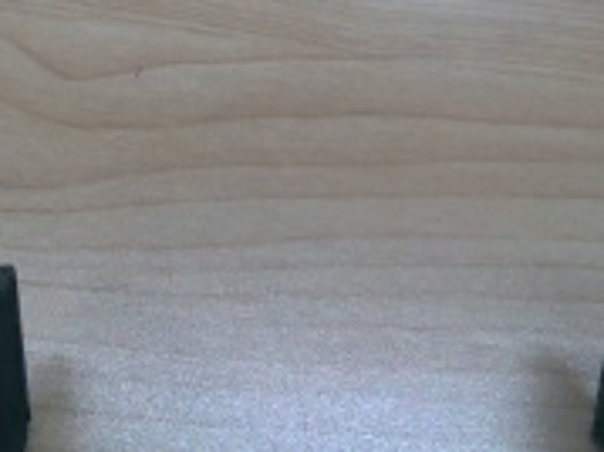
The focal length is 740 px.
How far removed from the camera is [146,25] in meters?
0.141

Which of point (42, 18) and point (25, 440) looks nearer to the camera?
point (25, 440)

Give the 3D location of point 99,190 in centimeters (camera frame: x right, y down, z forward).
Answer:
(-3.4, -0.6, 12.2)

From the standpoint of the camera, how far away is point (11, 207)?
0.119m

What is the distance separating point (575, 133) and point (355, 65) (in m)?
0.041

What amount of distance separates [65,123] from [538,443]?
0.093 m

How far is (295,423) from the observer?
104mm

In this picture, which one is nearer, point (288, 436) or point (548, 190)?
point (288, 436)

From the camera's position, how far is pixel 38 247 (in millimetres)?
115

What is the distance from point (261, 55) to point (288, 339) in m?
0.057

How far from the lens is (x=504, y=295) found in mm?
118

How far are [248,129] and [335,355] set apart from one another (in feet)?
0.145

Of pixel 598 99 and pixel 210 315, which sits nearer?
pixel 210 315

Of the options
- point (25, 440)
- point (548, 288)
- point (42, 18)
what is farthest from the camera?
point (42, 18)

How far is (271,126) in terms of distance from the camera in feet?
0.432

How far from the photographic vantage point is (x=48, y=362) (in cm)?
10.6

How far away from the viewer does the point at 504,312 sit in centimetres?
11.7

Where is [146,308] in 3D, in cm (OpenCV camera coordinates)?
(-2.4, 1.3, 11.2)

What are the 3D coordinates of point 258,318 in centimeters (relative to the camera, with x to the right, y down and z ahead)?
(-0.7, 1.4, 11.2)

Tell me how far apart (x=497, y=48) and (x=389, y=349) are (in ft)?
0.220

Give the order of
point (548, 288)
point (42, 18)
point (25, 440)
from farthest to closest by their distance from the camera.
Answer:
point (42, 18), point (548, 288), point (25, 440)

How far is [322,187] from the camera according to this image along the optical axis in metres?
0.126
